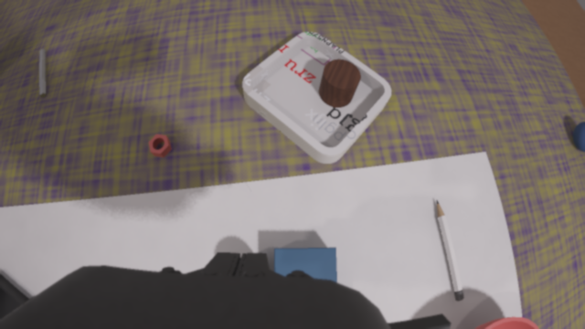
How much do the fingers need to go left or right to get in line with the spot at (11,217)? left by 24.7 centimeters
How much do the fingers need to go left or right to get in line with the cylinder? right by 6.2 centimeters
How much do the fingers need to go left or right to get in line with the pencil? right by 14.9 centimeters
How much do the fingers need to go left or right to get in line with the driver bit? left by 25.7 centimeters
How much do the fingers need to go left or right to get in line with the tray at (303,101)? right by 3.6 centimeters
